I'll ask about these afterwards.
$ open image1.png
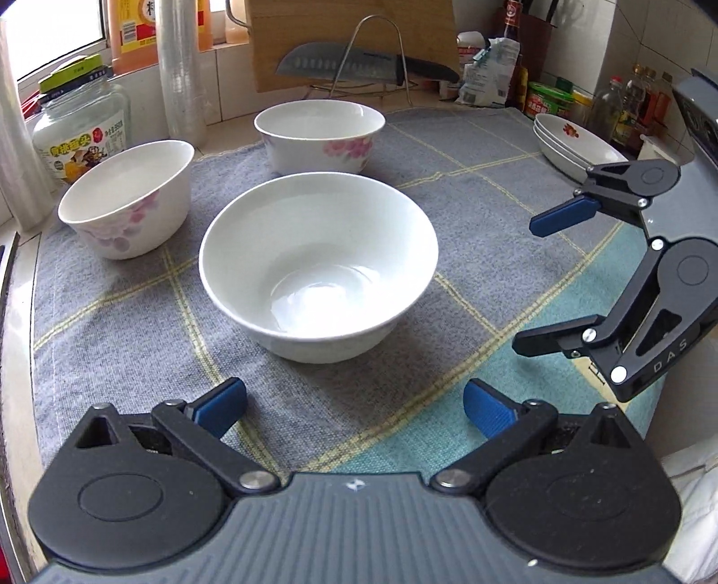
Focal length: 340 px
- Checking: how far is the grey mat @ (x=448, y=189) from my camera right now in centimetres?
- 29.2 centimeters
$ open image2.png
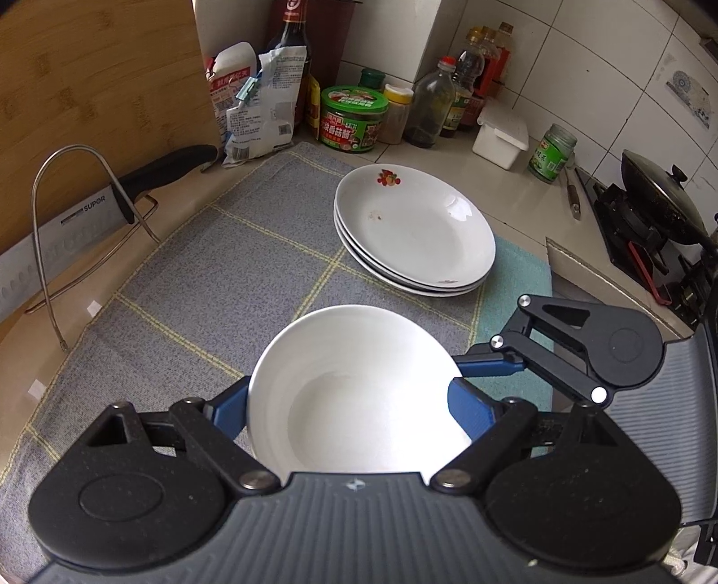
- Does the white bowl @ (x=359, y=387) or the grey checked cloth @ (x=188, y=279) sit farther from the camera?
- the grey checked cloth
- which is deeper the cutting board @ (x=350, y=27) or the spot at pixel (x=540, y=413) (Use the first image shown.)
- the cutting board @ (x=350, y=27)
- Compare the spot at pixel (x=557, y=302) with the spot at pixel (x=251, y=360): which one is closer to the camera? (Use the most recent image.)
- the spot at pixel (x=557, y=302)
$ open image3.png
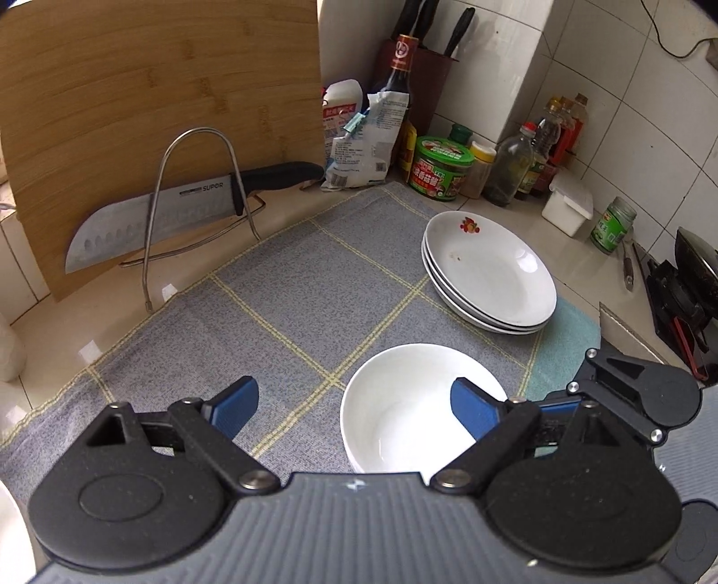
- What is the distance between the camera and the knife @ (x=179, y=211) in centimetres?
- 26.2 centimeters
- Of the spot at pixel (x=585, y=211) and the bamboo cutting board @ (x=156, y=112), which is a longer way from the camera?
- the spot at pixel (x=585, y=211)
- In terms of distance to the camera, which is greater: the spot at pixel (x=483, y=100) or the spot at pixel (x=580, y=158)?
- the spot at pixel (x=580, y=158)
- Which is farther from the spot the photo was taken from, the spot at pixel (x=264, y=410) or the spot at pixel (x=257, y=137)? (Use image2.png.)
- the spot at pixel (x=257, y=137)
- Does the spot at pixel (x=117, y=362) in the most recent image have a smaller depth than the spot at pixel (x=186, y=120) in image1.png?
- yep
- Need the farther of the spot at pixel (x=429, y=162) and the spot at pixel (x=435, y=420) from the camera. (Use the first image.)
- the spot at pixel (x=429, y=162)
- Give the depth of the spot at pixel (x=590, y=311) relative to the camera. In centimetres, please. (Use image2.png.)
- 13.7 centimeters
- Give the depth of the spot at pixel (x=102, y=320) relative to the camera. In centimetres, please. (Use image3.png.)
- 25.1 centimeters
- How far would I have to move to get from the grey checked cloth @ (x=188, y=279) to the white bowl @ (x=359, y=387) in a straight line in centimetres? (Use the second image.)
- 20.9 centimeters
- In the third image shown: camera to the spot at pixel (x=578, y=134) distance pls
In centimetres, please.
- 64.8 centimeters
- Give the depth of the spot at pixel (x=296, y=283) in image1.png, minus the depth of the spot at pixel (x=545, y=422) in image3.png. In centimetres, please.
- 10.9 centimeters
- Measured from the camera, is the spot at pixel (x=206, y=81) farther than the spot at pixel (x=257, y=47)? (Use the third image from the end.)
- yep
